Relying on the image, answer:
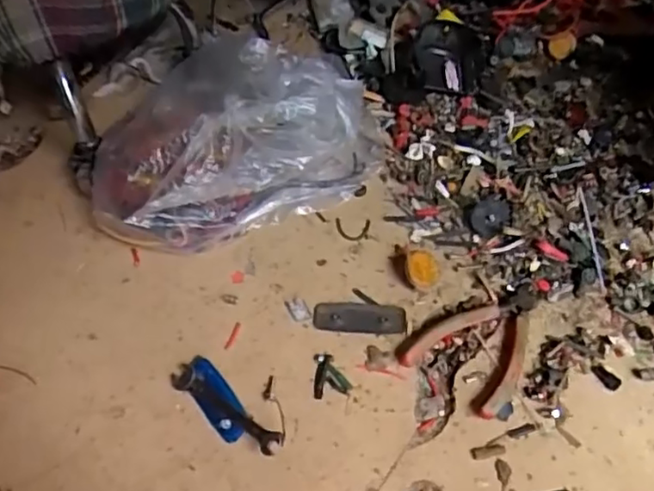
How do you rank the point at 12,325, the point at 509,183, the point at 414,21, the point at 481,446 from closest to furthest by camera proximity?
the point at 481,446
the point at 12,325
the point at 509,183
the point at 414,21

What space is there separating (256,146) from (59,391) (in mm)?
286

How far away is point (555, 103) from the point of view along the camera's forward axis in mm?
790

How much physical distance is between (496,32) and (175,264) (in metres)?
0.538

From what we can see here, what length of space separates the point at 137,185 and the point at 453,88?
41.1 cm

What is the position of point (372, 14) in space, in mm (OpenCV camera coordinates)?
(66, -336, 900)

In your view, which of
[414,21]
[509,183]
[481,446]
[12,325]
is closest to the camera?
[481,446]

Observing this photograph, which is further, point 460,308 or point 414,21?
point 414,21

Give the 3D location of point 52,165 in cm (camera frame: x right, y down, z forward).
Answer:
(-31.8, -9.2, 71.7)

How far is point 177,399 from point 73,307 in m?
0.147

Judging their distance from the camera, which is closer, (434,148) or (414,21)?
(434,148)

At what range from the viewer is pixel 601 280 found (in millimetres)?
610

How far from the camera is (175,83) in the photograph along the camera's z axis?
764 mm

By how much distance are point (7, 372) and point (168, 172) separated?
23.1cm

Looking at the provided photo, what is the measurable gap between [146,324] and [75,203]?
0.610 ft

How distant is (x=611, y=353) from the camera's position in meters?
0.560

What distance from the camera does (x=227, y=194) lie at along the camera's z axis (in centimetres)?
62.2

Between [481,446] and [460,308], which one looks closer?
[481,446]

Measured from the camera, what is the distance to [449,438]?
517 mm

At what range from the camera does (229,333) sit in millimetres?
577

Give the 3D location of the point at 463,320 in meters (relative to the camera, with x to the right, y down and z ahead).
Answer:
(0.128, 0.070, 0.578)

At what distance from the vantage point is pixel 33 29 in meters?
0.551

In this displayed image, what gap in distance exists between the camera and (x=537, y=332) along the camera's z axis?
0.575 m
